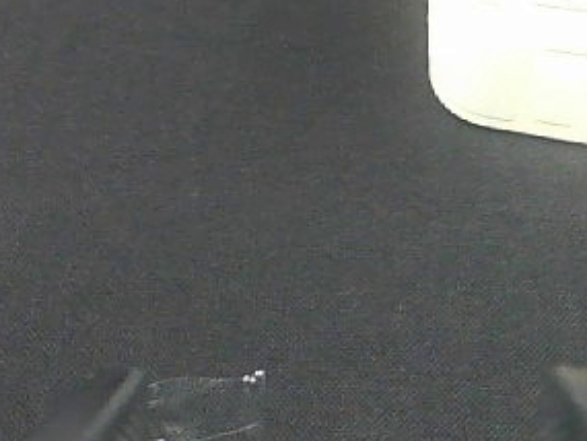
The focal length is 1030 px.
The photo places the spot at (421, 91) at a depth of 483 millimeters.
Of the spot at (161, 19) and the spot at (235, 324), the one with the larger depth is the spot at (161, 19).
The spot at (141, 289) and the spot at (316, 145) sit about 104 millimeters from each other.
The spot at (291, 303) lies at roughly 416 millimeters from the camera.
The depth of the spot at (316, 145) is 466 millimeters.
